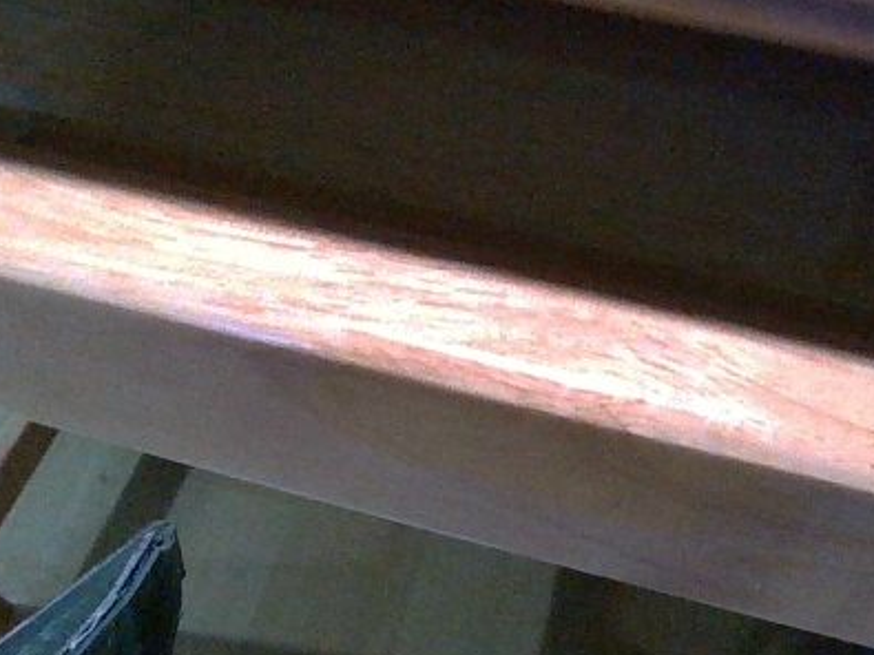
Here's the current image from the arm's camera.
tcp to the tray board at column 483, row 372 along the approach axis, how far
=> The tray board at column 483, row 372 is 0.5 in ahead.
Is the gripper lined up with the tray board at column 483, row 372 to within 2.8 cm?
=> yes
